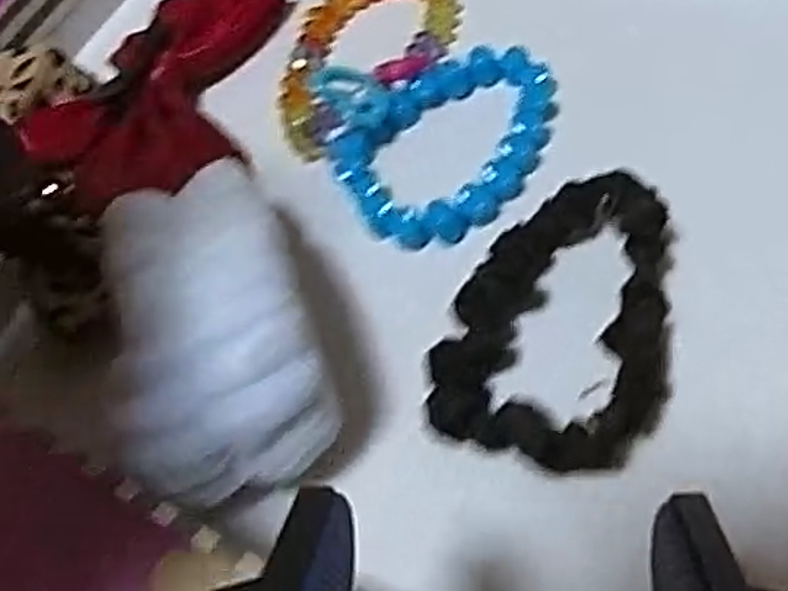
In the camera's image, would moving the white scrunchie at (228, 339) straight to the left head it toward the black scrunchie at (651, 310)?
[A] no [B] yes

A

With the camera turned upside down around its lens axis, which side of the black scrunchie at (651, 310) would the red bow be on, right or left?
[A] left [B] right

B

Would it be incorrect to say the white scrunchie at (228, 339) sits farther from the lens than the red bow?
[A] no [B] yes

B

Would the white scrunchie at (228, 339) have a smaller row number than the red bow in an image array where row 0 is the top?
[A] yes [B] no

B

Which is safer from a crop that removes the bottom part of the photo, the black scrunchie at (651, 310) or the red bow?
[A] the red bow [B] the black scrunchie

A

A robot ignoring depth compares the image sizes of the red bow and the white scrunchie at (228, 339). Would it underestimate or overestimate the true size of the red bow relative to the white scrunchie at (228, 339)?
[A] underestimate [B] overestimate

A

